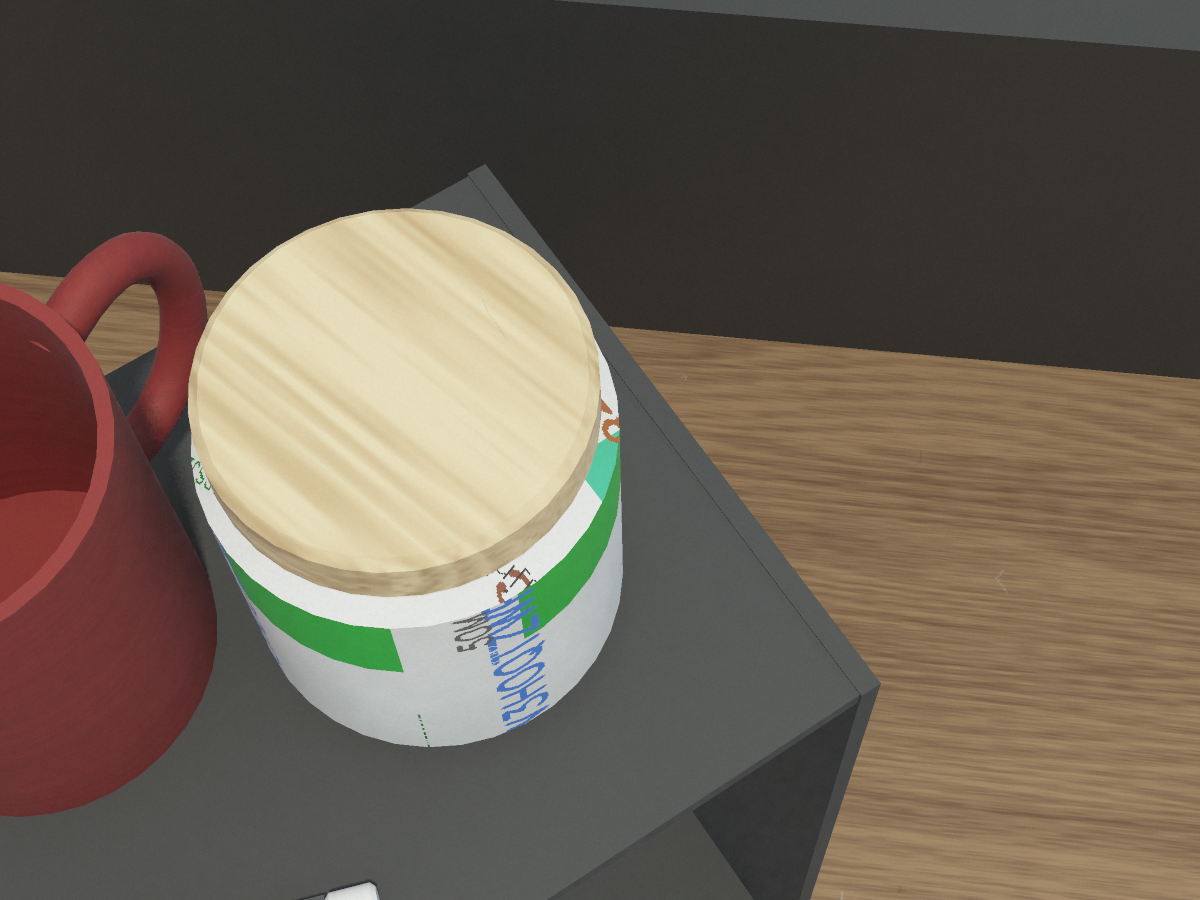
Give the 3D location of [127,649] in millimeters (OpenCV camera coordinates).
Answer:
(-90, 38, 372)

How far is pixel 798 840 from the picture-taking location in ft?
1.781

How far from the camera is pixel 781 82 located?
60.3 cm

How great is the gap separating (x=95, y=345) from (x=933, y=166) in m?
0.330

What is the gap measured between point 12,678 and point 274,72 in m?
0.325

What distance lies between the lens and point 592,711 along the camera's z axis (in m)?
0.417

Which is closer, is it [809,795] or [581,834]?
[581,834]

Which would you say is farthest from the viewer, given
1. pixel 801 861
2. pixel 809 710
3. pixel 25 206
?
pixel 25 206

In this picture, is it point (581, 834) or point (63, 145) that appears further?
point (63, 145)

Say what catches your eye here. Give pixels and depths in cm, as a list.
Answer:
- mug (126,556): 35.7 cm

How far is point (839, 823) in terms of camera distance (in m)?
0.663

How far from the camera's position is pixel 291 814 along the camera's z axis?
0.409 metres

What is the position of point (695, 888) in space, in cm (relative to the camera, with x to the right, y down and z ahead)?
(3.2, 14.6, 64.9)

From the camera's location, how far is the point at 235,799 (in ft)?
1.346

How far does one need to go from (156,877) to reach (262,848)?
2.2 centimetres

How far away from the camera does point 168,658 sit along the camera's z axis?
1.290 feet

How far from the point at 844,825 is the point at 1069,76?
0.259 metres

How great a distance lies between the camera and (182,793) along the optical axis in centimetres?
41.1
